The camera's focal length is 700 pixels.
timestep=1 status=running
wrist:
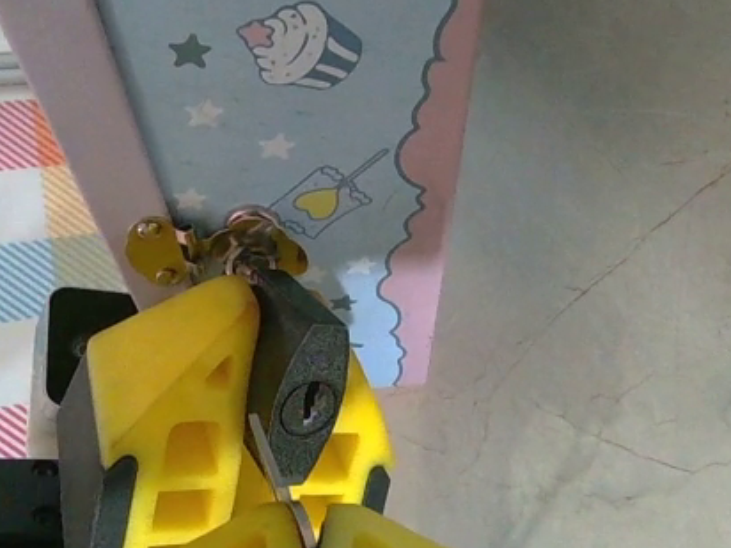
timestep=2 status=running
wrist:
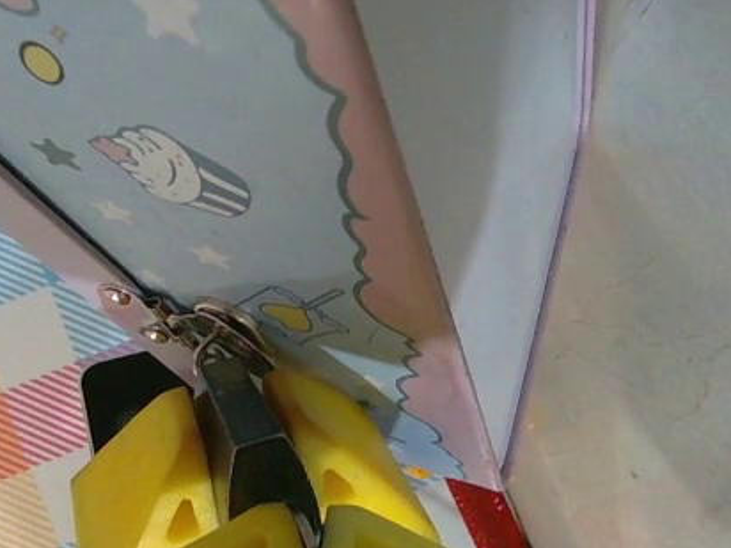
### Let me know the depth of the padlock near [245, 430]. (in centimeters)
Roughly 9.7 cm.

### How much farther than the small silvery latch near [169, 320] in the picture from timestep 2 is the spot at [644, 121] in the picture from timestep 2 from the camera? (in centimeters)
8.1 cm.

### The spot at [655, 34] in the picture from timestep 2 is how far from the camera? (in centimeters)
Roughly 18.3 cm from the viewpoint.

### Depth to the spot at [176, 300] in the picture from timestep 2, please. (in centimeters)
Approximately 11.6 cm.

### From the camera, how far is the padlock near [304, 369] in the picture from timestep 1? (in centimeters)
Roughly 12.1 cm from the viewpoint.

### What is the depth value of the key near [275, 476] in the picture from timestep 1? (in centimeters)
Roughly 12.4 cm from the viewpoint.

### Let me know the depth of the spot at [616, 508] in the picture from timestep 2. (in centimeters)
Depth: 34.3 cm.

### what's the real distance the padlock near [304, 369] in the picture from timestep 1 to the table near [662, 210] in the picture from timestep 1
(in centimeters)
My estimate is 9.4 cm.

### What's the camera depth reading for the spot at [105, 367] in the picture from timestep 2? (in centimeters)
I'd say 19.6 cm.

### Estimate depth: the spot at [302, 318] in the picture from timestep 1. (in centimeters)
Approximately 12.0 cm.

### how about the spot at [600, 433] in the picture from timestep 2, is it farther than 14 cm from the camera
yes

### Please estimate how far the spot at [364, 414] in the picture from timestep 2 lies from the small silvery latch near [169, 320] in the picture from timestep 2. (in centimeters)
My estimate is 3.9 cm.

